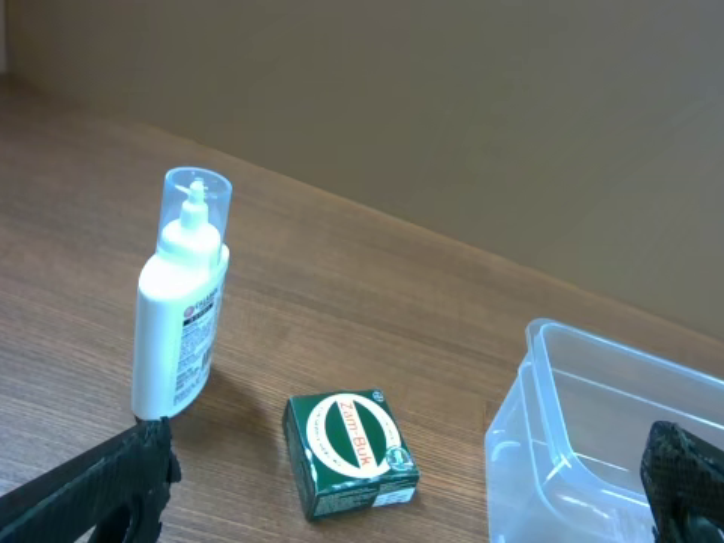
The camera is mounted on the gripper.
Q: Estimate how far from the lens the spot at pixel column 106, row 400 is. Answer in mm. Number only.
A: 288
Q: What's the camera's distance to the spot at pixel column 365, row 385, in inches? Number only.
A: 14.0
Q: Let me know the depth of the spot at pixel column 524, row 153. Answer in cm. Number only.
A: 55.6
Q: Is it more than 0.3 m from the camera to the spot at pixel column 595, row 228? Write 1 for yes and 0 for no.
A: 1
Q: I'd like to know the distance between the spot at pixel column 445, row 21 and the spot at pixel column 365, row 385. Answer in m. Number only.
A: 0.390
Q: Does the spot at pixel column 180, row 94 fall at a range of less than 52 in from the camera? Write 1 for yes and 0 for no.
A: 1
